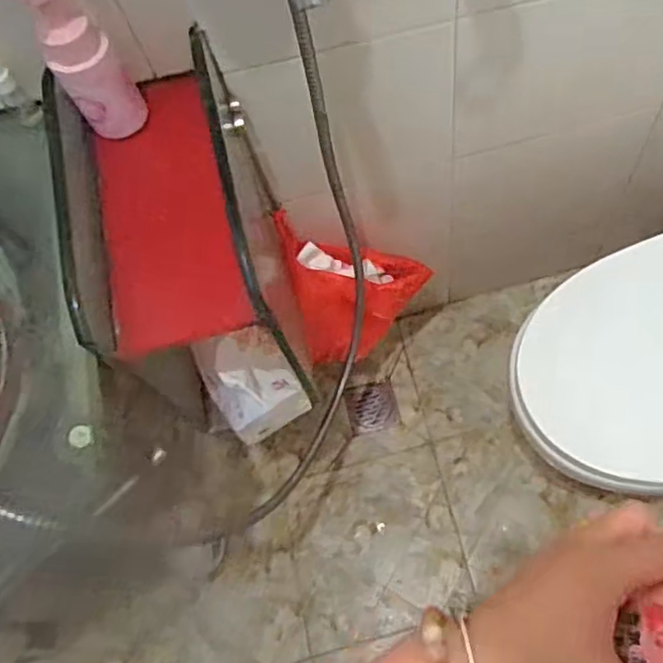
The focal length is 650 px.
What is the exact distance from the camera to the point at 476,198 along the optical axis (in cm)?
106.3

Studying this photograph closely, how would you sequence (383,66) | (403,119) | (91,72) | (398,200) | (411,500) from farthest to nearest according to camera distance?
(411,500)
(398,200)
(403,119)
(383,66)
(91,72)

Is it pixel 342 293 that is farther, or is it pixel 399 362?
pixel 399 362

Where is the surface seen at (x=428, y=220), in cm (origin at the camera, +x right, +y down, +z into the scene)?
(16.7, -18.9, 107.7)

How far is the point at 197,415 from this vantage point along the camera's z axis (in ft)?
3.98

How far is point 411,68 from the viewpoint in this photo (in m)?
0.74

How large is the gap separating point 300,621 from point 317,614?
1.23 inches

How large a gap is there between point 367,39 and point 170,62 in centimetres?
21.2

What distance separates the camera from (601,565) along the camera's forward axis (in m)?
0.33

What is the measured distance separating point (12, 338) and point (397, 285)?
1.864 ft

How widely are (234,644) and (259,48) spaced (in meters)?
0.97

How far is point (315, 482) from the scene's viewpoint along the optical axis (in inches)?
49.31

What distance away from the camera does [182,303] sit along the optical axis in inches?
45.13

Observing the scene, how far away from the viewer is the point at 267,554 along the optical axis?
1.22 m

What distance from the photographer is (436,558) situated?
1173 millimetres

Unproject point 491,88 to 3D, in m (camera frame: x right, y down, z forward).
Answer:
(0.208, -0.316, 0.807)

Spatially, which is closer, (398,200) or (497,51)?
(497,51)

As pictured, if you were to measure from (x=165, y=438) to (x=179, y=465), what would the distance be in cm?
6.4

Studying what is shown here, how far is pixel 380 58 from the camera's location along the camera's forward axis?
2.355 feet

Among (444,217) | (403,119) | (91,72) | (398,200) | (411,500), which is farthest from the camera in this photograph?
(411,500)

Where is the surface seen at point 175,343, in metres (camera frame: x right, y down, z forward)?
(-0.263, 0.018, 1.159)

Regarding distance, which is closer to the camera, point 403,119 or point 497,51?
point 497,51

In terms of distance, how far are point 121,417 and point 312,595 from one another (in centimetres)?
45.9
